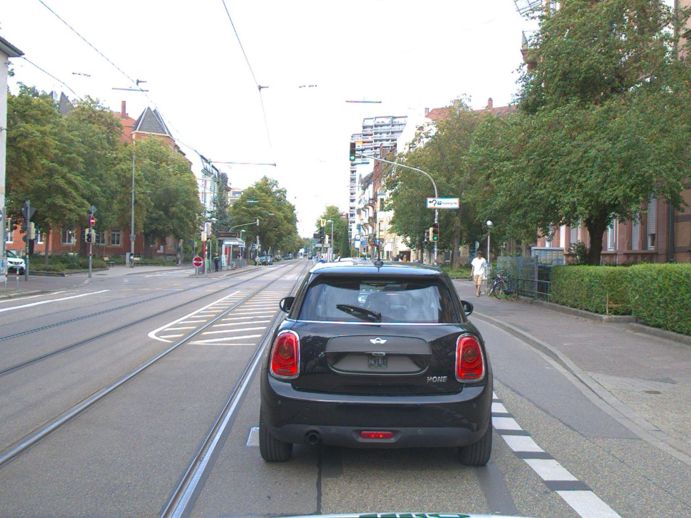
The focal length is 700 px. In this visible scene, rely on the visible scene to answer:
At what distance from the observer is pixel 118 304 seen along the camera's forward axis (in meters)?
20.8

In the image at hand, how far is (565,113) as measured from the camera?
17489 millimetres

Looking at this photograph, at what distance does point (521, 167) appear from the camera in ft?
59.7

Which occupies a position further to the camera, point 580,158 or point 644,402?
point 580,158

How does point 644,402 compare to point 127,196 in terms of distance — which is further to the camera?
point 127,196

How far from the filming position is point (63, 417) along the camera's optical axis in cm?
661

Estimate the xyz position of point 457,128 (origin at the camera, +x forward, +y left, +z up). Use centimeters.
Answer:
(6011, -971, 1082)

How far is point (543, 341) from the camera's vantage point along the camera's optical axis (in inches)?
481

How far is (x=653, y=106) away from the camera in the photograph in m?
16.4

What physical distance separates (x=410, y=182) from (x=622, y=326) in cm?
3894

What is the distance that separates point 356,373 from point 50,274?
155 feet

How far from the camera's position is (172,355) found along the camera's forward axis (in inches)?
425

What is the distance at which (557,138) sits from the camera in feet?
57.5

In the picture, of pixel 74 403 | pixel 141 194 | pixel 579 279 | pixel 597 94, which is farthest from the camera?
pixel 141 194

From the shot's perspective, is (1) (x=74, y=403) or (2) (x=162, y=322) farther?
(2) (x=162, y=322)

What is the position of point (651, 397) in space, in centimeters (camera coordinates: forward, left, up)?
(766, -343, -148)

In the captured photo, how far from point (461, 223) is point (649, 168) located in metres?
39.3

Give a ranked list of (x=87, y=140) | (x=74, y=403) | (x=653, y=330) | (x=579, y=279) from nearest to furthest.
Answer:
1. (x=74, y=403)
2. (x=653, y=330)
3. (x=579, y=279)
4. (x=87, y=140)

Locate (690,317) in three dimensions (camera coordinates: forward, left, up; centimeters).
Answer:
(1152, -582, -95)

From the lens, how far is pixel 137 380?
860 centimetres

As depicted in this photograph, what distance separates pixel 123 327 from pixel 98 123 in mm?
63108

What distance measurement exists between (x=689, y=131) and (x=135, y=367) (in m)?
15.5

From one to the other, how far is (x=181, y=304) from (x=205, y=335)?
850 cm
